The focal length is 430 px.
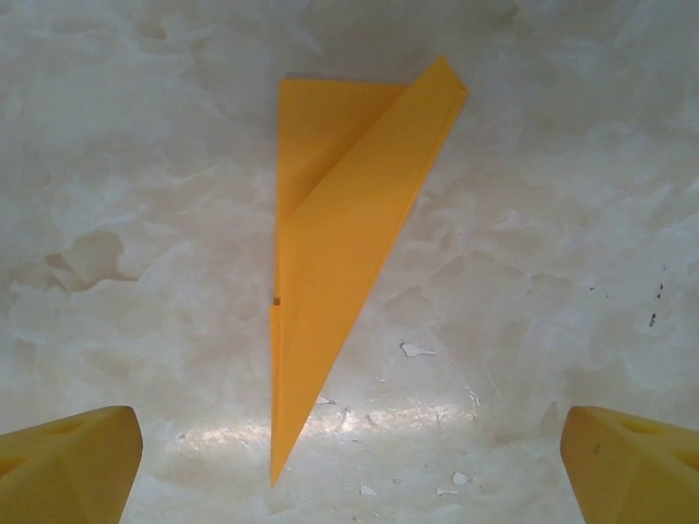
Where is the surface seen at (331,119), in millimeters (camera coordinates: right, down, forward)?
(-8, -65, 190)

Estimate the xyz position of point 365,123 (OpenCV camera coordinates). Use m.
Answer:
(0.007, -0.063, 0.190)

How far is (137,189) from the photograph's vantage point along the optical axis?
0.652ft

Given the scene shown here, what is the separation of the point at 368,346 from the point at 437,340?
3.3 cm

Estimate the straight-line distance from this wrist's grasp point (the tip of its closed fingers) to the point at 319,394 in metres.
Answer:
0.122

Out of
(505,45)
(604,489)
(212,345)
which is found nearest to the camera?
(604,489)

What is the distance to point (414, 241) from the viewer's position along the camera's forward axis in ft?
0.653

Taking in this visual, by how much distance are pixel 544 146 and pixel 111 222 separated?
0.202 metres

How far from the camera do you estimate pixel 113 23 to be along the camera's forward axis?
0.188 meters

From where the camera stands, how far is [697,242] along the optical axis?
0.196m

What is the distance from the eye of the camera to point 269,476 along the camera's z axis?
0.218 meters

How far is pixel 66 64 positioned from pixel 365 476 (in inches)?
9.48

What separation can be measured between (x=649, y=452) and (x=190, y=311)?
18.6cm

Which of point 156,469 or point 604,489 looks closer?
point 604,489

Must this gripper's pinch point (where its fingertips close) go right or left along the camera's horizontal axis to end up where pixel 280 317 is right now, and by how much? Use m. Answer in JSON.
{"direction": "left", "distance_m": 0.033}

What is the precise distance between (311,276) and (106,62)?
13.3 cm

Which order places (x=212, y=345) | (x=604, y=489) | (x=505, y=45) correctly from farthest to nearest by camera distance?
1. (x=212, y=345)
2. (x=505, y=45)
3. (x=604, y=489)

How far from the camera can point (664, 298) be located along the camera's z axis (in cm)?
20.0

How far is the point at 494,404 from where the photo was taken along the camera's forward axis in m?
0.210

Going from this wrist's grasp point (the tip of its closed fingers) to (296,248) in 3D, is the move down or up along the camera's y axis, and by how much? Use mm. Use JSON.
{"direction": "up", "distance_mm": 44}

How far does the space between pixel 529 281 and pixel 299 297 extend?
0.107m

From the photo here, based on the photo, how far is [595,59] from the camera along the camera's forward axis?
0.185m

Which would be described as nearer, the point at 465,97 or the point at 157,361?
the point at 465,97

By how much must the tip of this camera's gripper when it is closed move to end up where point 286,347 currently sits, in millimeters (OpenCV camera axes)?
(-30, 3, 110)

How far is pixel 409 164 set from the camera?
0.189 metres

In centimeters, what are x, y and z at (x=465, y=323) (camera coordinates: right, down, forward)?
(5.5, 2.7, 20.4)

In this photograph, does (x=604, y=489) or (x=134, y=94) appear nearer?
(x=604, y=489)
